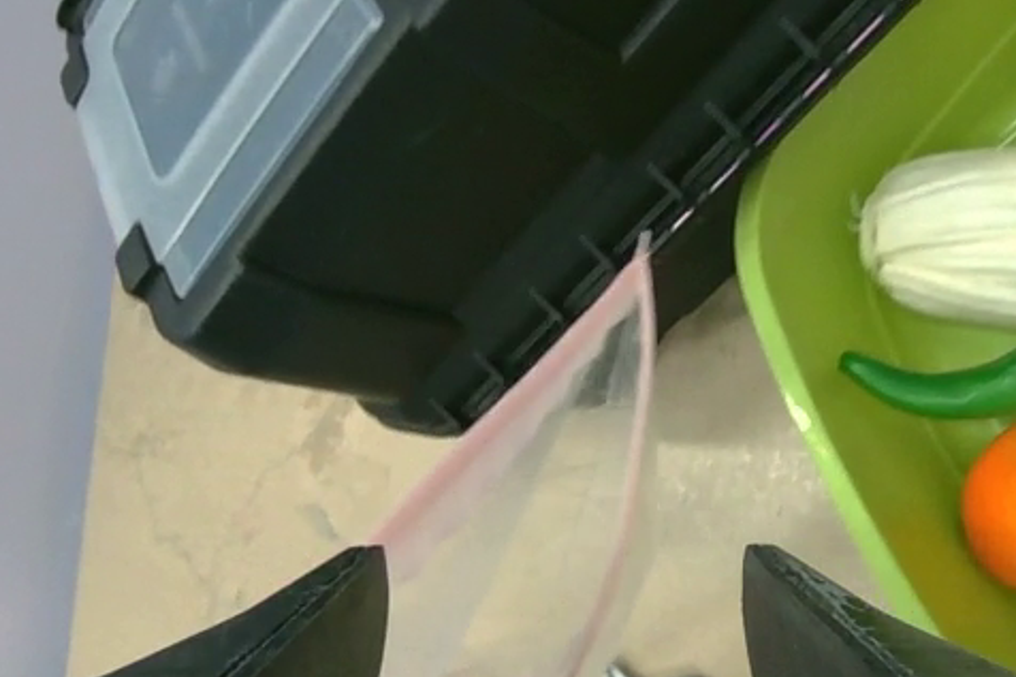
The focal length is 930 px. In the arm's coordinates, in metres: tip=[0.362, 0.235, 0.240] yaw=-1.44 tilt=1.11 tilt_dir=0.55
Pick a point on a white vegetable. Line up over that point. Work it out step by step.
White vegetable: at (985, 255)
Going straight down, the gripper lands at: (897, 551)
Error right in the picture ≈ 0.024 m
Error up in the picture ≈ 0.089 m
Picture right, in the arm's axes = (cos(yaw), sin(yaw)) = (cos(-1.44), sin(-1.44)) = (0.130, -0.991)
Picture up, in the arm's axes = (-sin(yaw), cos(yaw)) = (0.991, 0.130)
Move = error right * picture right + error up * picture up = 0.024 * (0.130, -0.991) + 0.089 * (0.991, 0.130) = (0.091, -0.012) m
Goal = tip + move = (0.362, 0.235) + (0.091, -0.012) = (0.453, 0.223) m
Length of the move = sqrt(0.091^2 + (-0.012)^2) = 0.092 m
Already lined up (within 0.02 m)? 0.092 >= 0.02, so no
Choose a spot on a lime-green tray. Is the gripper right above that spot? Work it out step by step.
Lime-green tray: at (959, 84)
Going straight down, the gripper lands at: (897, 551)
Error right in the picture ≈ 0.021 m
Error up in the picture ≈ 0.151 m
Picture right, in the arm's axes = (cos(yaw), sin(yaw)) = (cos(-1.44), sin(-1.44)) = (0.130, -0.991)
Picture up, in the arm's axes = (-sin(yaw), cos(yaw)) = (0.991, 0.130)
Move = error right * picture right + error up * picture up = 0.021 * (0.130, -0.991) + 0.151 * (0.991, 0.130) = (0.152, -0.001) m
Goal = tip + move = (0.362, 0.235) + (0.152, -0.001) = (0.514, 0.234) m
Length of the move = sqrt(0.152^2 + (-0.001)^2) = 0.152 m
Lined up (within 0.02 m)? 0.152 >= 0.02, so no
